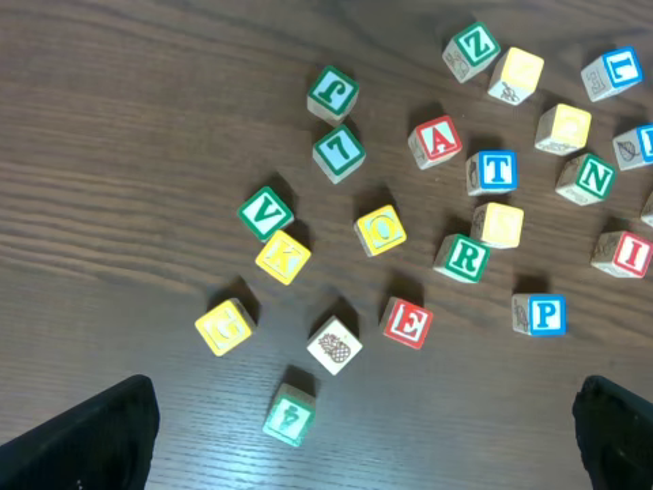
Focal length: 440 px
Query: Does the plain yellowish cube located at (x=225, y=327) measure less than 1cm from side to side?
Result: no
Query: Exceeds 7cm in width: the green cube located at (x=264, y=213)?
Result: no
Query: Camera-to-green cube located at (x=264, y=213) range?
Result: It's about 32.2cm away.
